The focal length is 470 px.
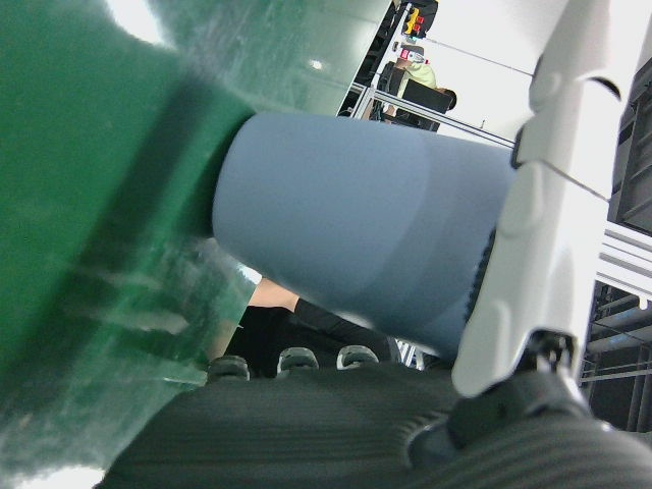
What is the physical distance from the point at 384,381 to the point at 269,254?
0.068 m

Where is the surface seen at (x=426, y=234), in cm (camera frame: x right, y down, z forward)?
(2.7, -0.4, 13.0)

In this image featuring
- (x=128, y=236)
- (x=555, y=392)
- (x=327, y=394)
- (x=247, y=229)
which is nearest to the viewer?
(x=555, y=392)

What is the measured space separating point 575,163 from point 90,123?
8.9cm

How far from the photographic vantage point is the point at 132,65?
98 millimetres

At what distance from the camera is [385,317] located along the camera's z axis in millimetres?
146

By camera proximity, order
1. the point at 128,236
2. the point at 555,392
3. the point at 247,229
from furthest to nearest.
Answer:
the point at 247,229 → the point at 128,236 → the point at 555,392

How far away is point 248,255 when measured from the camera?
0.538 feet

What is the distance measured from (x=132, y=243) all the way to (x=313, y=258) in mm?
52

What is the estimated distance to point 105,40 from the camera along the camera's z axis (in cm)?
8.8

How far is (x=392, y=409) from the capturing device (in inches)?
3.51

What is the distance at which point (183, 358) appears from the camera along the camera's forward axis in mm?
205

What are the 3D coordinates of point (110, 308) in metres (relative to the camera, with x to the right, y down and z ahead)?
(-0.060, 0.017, 0.131)

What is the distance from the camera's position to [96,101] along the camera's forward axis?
9.2 cm

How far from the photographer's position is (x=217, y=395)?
9.6 centimetres

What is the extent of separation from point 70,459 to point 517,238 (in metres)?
0.142

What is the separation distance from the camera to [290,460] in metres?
0.078

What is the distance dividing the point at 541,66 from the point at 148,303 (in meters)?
0.127

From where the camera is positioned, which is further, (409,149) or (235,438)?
(409,149)

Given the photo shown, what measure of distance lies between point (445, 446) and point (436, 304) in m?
0.060

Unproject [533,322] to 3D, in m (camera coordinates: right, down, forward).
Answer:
(0.032, 0.011, 0.073)

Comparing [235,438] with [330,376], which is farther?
[330,376]

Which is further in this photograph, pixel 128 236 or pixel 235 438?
pixel 128 236
